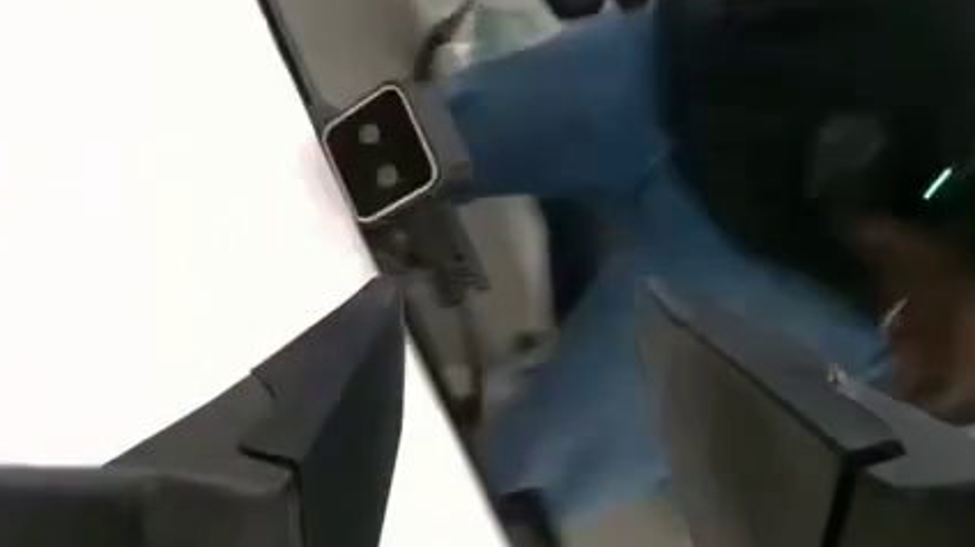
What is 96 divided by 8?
96 divided by 8 is 12.
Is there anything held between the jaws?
No, the jaws are empty.
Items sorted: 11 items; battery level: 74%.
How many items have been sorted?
11 items have been sorted.
Which direction and how far sideways to align the fingertips with the square marker block seen at (382,152)?
Left: 4.0 cm
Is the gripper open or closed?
The gripper is open.
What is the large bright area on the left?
A plain white surface.
